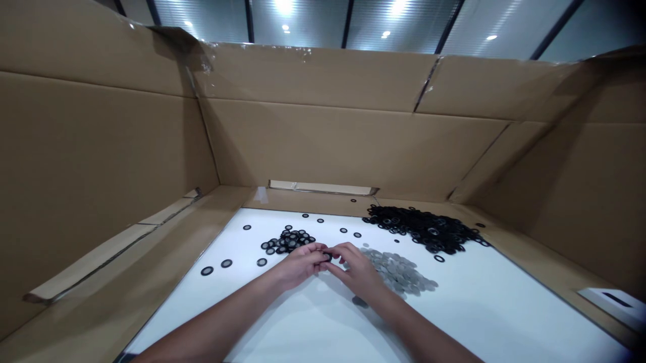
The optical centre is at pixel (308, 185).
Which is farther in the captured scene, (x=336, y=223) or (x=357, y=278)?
(x=336, y=223)

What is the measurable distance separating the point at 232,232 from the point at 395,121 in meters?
0.71

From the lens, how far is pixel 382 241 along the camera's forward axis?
1.581ft

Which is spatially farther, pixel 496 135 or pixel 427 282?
pixel 496 135

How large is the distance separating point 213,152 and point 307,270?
659 mm

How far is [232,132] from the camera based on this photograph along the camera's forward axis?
0.59 m

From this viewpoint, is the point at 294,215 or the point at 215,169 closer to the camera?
the point at 294,215

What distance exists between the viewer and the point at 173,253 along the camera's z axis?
0.39 metres

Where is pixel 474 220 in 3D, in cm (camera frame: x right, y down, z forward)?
(66.6, 18.9, 64.0)

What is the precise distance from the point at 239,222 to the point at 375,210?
49.5cm

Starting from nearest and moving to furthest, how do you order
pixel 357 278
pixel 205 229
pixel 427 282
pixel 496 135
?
pixel 357 278, pixel 427 282, pixel 205 229, pixel 496 135

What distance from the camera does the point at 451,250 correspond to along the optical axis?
0.47 meters

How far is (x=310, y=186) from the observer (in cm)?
80.9

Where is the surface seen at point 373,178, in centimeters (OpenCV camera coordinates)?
(27.8, -3.7, 68.2)

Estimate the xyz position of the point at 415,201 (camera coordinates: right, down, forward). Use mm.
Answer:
(507, 103, 754)

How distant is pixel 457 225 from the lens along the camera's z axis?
0.55 metres

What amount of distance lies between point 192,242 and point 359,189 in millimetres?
701

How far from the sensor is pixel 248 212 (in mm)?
571

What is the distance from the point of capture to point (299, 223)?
534 mm

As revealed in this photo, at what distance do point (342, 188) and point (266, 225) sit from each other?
17.78 inches

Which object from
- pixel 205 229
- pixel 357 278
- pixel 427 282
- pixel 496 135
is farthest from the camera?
pixel 496 135

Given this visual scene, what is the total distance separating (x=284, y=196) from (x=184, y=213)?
357mm

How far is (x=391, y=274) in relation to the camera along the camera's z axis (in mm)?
371
